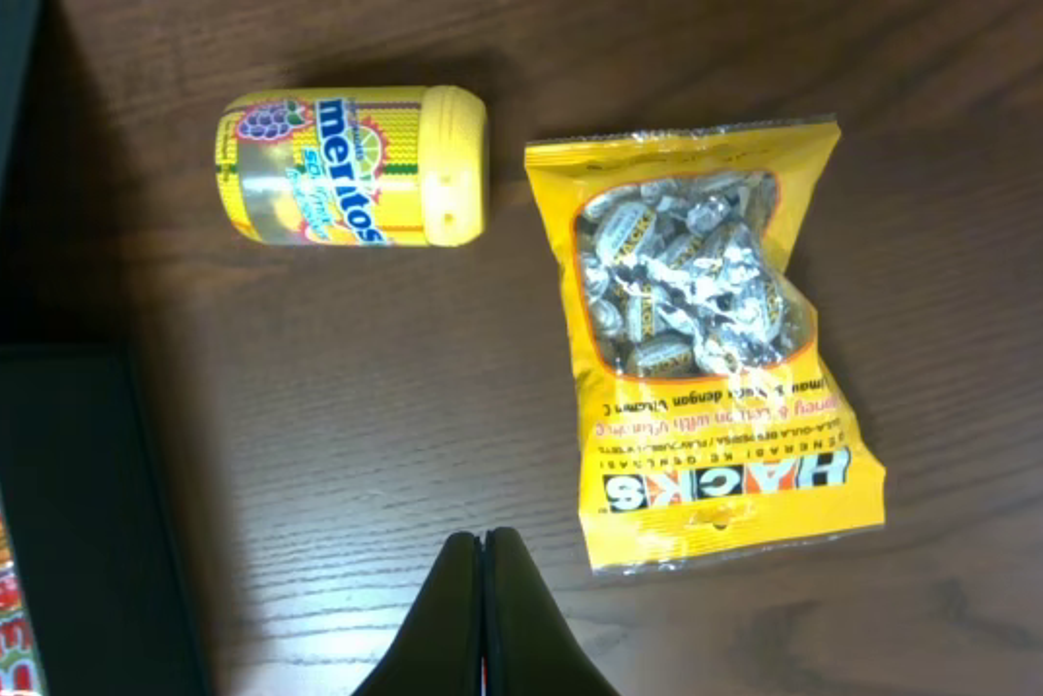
Q1. is the container at (352, 164) over 70 millimetres wide
A1. no

Q2. Compute the depth of the container at (352, 164) in camera coordinates. A rough figure will do. Tell me briefly.
A2. Maybe 211 millimetres.

Q3. Work out how long the container at (352, 164) is. A rough figure will do. Tell me briefly.
A3. 93 millimetres, roughly.

